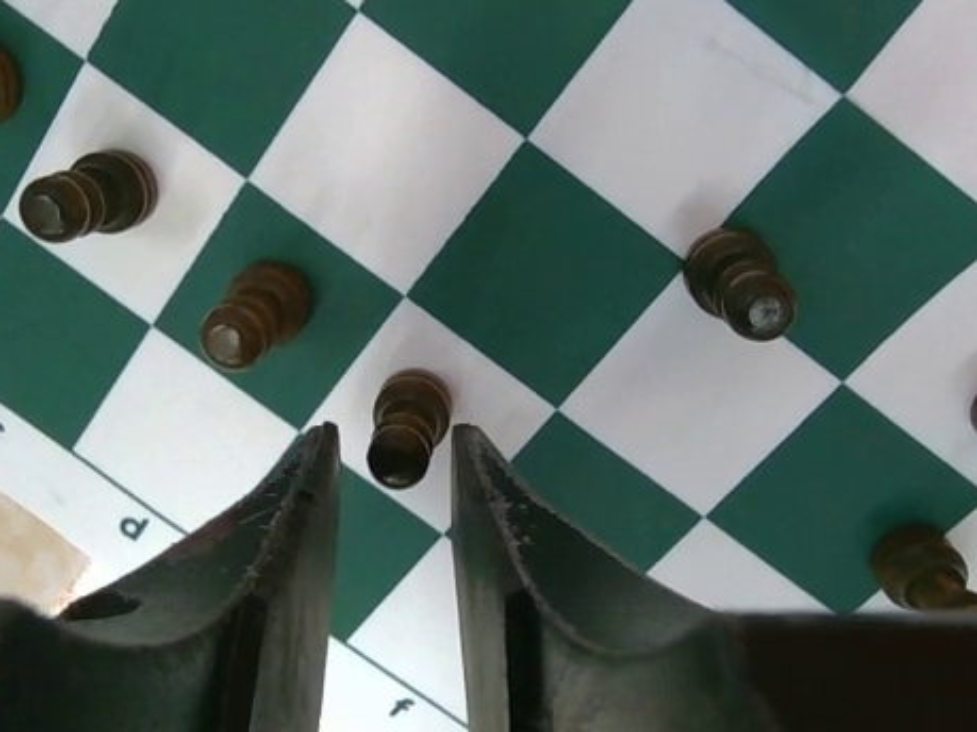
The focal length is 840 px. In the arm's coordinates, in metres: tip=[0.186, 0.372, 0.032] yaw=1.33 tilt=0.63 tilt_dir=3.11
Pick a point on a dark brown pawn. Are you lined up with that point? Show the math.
Dark brown pawn: pixel (262, 311)
Where the gripper would land if it went straight down: (396, 443)
Error right in the image ≈ -0.023 m
Error up in the image ≈ 0.024 m
Image right, in the arm's axes = (cos(yaw), sin(yaw)) = (cos(1.33), sin(1.33)) = (0.238, 0.971)
Image up, in the arm's axes = (-sin(yaw), cos(yaw)) = (-0.971, 0.238)
Move = error right × image right + error up × image up = -0.023 × (0.238, 0.971) + 0.024 × (-0.971, 0.238) = (-0.029, -0.017) m
Goal = tip + move = (0.186, 0.372) + (-0.029, -0.017) = (0.157, 0.355) m
Distance to move = √((-0.029)² + (-0.017)²) = 0.034 m
Lined up (within 0.02 m)? 0.034 ≥ 0.02, so no
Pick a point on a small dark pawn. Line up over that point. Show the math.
Small dark pawn: pixel (107, 194)
Where the gripper would land if it went straight down: (396, 443)
Error right in the image ≈ -0.053 m
Error up in the image ≈ 0.043 m
Image right, in the arm's axes = (cos(yaw), sin(yaw)) = (cos(1.33), sin(1.33)) = (0.238, 0.971)
Image up, in the arm's axes = (-sin(yaw), cos(yaw)) = (-0.971, 0.238)
Move = error right × image right + error up × image up = -0.053 × (0.238, 0.971) + 0.043 × (-0.971, 0.238) = (-0.054, -0.041) m
Goal = tip + move = (0.186, 0.372) + (-0.054, -0.041) = (0.132, 0.331) m
Distance to move = √((-0.054)² + (-0.041)²) = 0.068 m
Lined up before the move (within 0.02 m)? 0.068 ≥ 0.02, so no
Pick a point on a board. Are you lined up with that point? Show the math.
Board: pixel (452, 62)
Where the gripper would land if it went straight down: (396, 443)
Error right in the image ≈ 0.006 m
Error up in the image ≈ 0.066 m
Image right, in the arm's axes = (cos(yaw), sin(yaw)) = (cos(1.33), sin(1.33)) = (0.238, 0.971)
Image up, in the arm's axes = (-sin(yaw), cos(yaw)) = (-0.971, 0.238)
Move = error right × image right + error up × image up = 0.006 × (0.238, 0.971) + 0.066 × (-0.971, 0.238) = (-0.063, 0.022) m
Goal = tip + move = (0.186, 0.372) + (-0.063, 0.022) = (0.123, 0.394) m
Distance to move = √((-0.063)² + 0.022²) = 0.067 m
Lined up (within 0.02 m)? 0.067 ≥ 0.02, so no
